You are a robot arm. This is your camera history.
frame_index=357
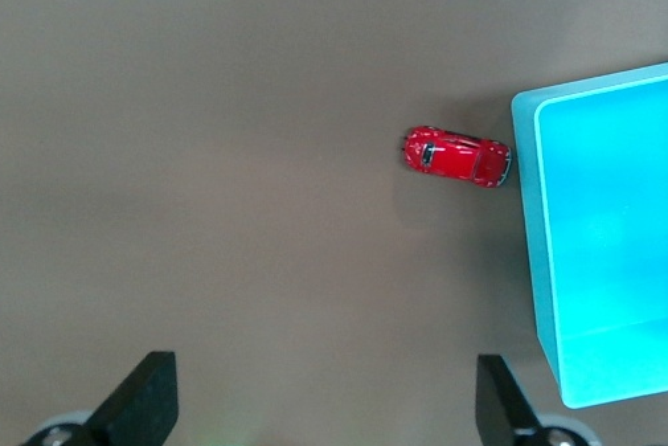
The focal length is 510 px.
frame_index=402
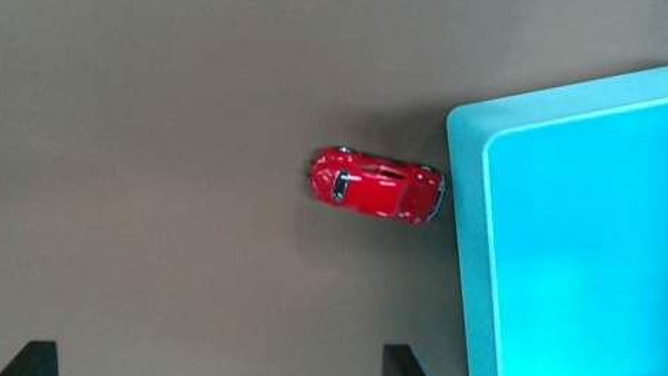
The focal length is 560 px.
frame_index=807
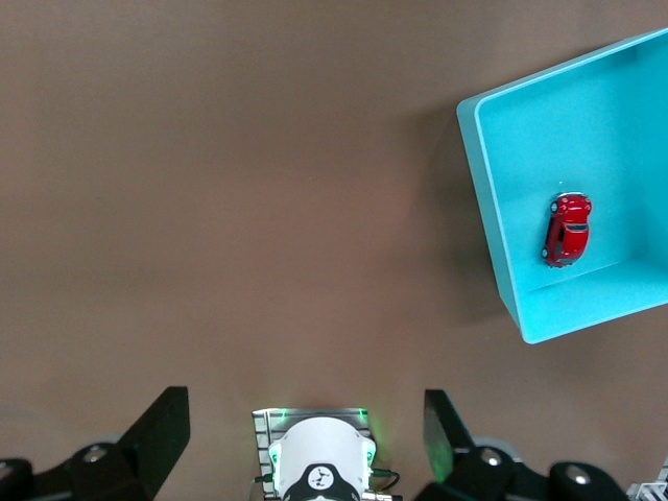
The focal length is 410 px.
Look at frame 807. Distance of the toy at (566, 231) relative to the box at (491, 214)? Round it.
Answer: 0.13 metres
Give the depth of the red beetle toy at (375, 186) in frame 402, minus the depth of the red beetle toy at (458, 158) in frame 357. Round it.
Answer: -0.08 metres
